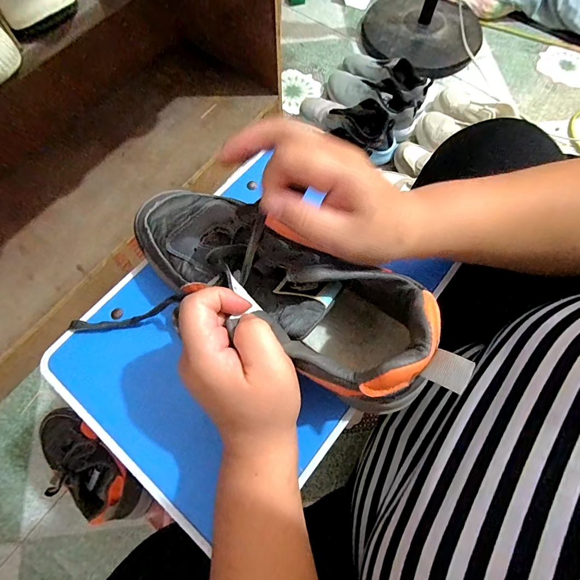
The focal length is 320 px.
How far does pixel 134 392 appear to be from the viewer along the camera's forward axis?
10.96 inches

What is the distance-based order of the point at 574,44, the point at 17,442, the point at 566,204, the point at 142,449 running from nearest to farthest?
the point at 566,204
the point at 142,449
the point at 17,442
the point at 574,44

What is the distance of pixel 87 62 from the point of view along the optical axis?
753 millimetres

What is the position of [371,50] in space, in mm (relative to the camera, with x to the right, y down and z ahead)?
(253, -742, 1002)

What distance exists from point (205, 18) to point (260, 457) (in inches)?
35.23

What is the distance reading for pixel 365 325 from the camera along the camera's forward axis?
0.27 metres

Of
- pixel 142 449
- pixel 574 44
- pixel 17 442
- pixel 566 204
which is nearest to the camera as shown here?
pixel 566 204

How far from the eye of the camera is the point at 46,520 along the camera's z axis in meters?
0.61

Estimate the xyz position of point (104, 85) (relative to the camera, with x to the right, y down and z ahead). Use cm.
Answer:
(-45.4, -50.1, 79.2)

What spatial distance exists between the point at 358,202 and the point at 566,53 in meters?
1.30

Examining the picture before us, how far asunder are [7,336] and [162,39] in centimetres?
73.2

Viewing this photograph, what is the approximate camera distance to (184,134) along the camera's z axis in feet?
2.62

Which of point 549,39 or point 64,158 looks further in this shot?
point 549,39

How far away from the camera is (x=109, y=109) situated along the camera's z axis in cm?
82.3

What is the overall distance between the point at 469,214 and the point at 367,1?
125.7cm

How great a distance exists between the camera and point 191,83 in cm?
85.2

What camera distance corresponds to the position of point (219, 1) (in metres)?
0.68

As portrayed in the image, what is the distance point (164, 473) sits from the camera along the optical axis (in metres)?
0.25

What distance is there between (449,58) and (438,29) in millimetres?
126

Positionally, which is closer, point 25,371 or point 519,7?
point 25,371

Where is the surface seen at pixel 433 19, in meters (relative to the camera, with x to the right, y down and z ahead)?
(0.442, -0.833, 1.000)

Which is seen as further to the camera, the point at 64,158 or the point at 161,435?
the point at 64,158

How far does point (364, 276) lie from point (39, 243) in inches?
30.04
